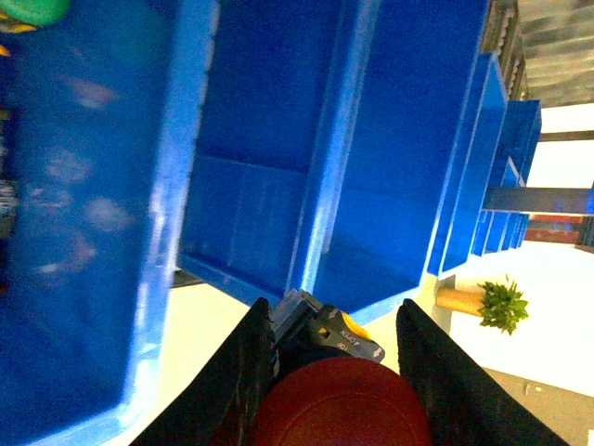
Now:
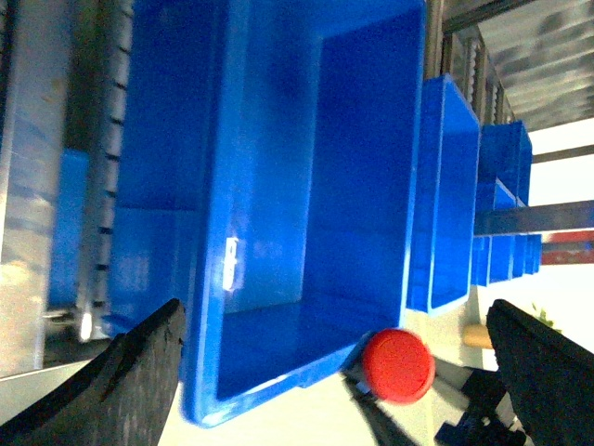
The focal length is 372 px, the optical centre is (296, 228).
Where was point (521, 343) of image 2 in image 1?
on the gripper
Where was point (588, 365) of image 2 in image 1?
on the gripper
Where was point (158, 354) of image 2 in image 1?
on the gripper
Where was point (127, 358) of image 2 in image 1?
on the gripper
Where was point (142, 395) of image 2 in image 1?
on the gripper
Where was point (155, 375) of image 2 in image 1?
on the gripper
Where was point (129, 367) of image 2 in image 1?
on the gripper
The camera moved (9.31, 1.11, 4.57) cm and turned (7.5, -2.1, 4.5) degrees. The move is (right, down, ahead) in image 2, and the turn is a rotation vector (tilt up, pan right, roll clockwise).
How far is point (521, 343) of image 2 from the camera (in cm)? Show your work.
Same point in image 1: it moves with the camera, so can't triangulate
Depth by eye: about 8.4 cm
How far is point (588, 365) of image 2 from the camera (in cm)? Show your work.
Same point in image 1: it moves with the camera, so can't triangulate
Depth by eye: about 7.4 cm
